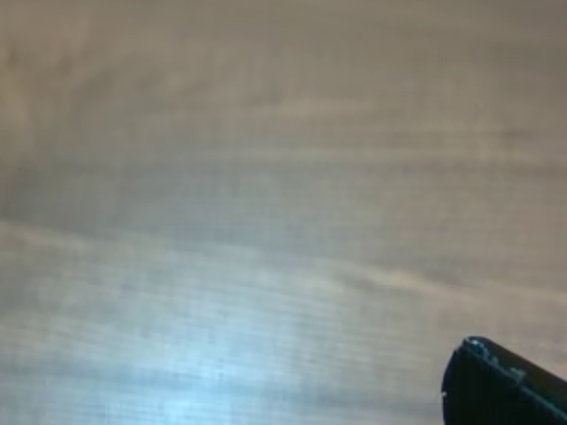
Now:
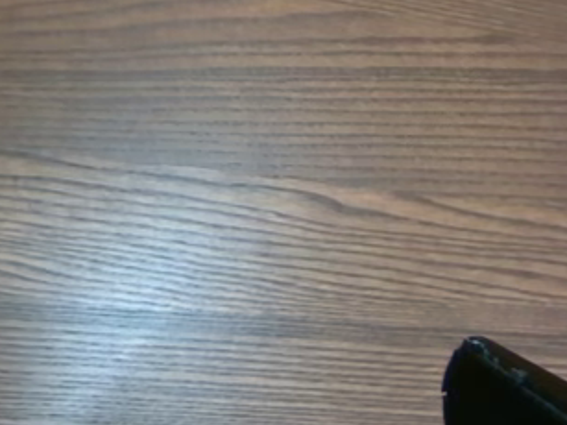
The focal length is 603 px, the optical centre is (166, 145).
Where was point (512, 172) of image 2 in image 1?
[539, 258]
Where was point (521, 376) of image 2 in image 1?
on the gripper
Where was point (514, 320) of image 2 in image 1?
hidden
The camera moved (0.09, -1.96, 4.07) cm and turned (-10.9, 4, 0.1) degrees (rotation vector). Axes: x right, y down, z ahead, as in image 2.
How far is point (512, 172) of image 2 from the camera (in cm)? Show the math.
Match in image 1: (539, 258)
Lens distortion: small
With the camera's turn undone = (539, 258) rotated by (10.9, -4, -0.1) degrees = (478, 139)
Parallax in x = 478 - 512 = -34 px
Pixels from centre = 478 - 166 = 312 px
Depth = (focal length * move right - pixels from centre * move ahead) / parallax = (603 * 0.09 - 312 * 4.07) / (-34) = (54.27 - 1269.84) / (-34) = -1215.57 / (-34) = 35.8 cm
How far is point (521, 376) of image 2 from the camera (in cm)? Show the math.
Match in image 1: it moves with the camera, so can't triangulate
Depth by eye: about 7.7 cm
